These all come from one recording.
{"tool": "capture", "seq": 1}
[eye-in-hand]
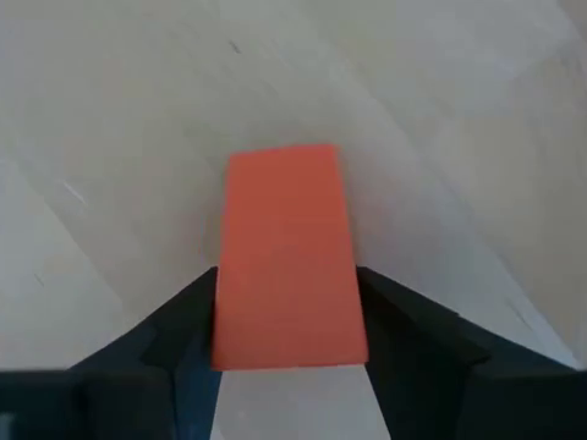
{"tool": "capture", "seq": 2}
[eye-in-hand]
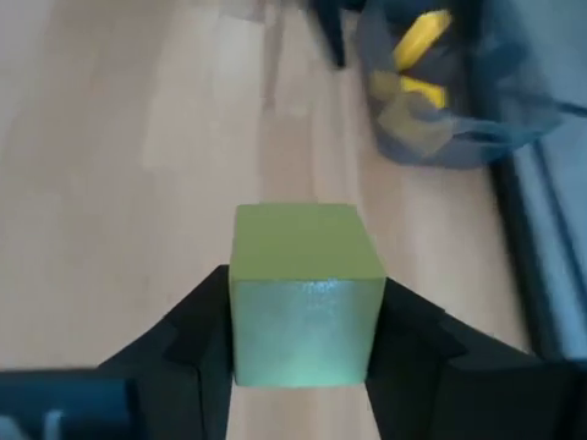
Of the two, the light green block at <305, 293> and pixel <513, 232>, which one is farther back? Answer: pixel <513, 232>
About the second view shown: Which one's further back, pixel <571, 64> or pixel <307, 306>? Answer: Pixel <571, 64> is farther.
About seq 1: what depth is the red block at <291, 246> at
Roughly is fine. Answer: Its depth is about 91 mm.
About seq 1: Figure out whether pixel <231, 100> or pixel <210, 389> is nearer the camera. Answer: Pixel <210, 389>, by the look of it.
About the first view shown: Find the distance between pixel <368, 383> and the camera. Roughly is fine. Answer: Close to 107 mm.
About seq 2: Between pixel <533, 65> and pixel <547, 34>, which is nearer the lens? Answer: Pixel <533, 65> is closer.
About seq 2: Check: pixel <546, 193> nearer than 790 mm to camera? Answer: nope
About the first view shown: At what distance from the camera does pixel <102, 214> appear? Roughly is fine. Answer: Approximately 108 mm.
